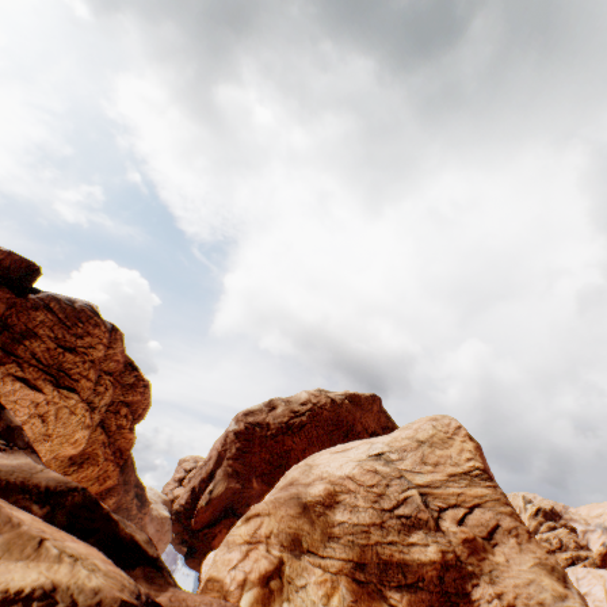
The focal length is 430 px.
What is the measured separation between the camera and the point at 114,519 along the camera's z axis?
6.38 metres

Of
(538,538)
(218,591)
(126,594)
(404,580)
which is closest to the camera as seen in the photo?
(126,594)

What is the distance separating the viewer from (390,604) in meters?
22.3

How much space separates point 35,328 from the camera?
2727 cm

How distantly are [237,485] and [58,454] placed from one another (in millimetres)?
24994

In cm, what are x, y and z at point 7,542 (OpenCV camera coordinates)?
(-175, 145, 267)

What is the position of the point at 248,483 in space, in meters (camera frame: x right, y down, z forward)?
(-5.82, 20.07, 46.88)

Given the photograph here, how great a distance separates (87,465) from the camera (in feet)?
97.2

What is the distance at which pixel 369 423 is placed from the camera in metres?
57.1

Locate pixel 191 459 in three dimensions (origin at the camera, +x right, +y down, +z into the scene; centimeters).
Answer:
(-1849, 2703, 7355)

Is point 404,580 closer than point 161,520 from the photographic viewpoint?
Yes

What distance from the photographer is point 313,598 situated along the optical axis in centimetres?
2296

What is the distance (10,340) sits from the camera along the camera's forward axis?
85.7ft

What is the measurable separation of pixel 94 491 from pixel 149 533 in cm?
1466

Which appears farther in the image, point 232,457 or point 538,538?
point 538,538

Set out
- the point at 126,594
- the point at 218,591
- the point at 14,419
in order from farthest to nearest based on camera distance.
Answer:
the point at 218,591, the point at 14,419, the point at 126,594

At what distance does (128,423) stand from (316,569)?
16.8 meters

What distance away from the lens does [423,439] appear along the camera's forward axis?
3521 cm

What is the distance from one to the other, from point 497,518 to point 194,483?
3584cm

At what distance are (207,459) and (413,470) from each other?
1160 inches

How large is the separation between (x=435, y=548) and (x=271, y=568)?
9.90 metres

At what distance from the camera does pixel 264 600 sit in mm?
23400
